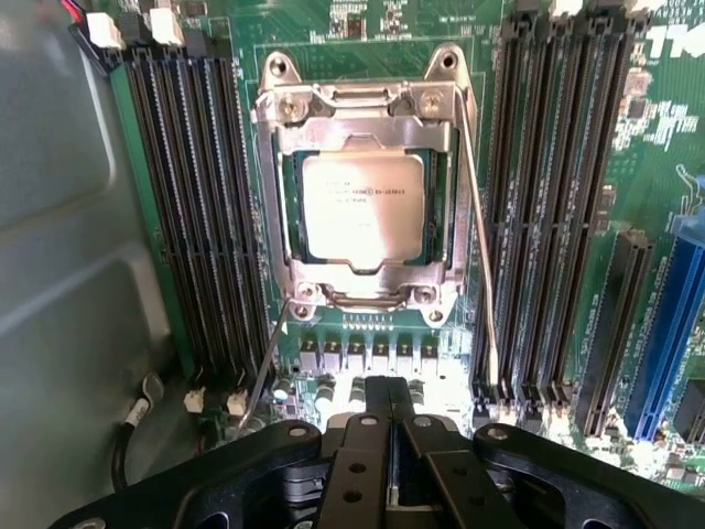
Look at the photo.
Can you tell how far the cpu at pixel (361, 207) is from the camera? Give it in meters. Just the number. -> 0.156
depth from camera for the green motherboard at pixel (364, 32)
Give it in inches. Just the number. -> 5.5
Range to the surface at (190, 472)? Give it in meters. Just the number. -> 0.086
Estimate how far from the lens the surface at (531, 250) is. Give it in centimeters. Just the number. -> 16.0
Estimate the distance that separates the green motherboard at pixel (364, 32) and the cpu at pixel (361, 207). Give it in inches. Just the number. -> 2.2
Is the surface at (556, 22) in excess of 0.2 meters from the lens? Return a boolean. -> false
